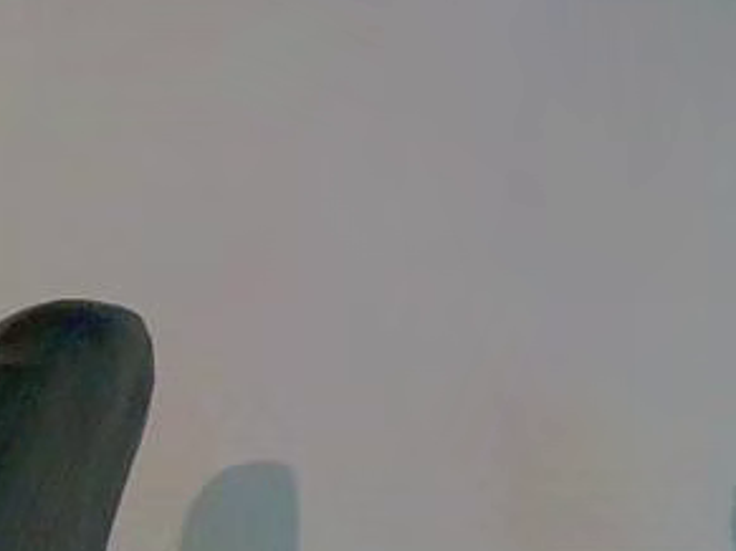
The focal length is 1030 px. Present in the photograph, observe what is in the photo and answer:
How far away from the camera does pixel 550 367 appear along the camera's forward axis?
181 mm

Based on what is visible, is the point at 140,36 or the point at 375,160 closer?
the point at 375,160

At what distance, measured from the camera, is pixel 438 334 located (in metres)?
0.186

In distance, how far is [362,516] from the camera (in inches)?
6.00

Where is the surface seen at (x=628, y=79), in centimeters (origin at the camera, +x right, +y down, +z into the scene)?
(6.9, -5.2, 27.3)

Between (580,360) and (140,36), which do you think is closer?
(580,360)

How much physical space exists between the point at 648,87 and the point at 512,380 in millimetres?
126

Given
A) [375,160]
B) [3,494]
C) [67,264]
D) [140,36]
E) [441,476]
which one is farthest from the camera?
[140,36]

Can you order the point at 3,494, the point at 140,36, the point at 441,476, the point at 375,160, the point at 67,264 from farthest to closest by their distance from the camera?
1. the point at 140,36
2. the point at 375,160
3. the point at 67,264
4. the point at 441,476
5. the point at 3,494

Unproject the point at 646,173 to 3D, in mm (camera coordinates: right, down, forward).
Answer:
(64, -23, 236)

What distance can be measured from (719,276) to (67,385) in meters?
0.155

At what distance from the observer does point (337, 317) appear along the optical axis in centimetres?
18.9

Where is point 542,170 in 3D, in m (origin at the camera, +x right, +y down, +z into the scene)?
(0.040, -0.024, 0.233)

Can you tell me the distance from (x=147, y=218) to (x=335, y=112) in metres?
0.060

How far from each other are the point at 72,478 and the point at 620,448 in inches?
4.19

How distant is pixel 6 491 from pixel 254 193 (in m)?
0.154

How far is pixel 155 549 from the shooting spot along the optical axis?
0.478ft

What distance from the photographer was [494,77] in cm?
26.9

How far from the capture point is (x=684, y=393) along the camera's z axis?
0.177m

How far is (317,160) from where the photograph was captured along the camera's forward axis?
0.232 m

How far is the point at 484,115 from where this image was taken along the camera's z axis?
0.828ft

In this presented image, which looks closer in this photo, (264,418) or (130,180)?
(264,418)

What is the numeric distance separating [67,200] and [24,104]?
4.4cm
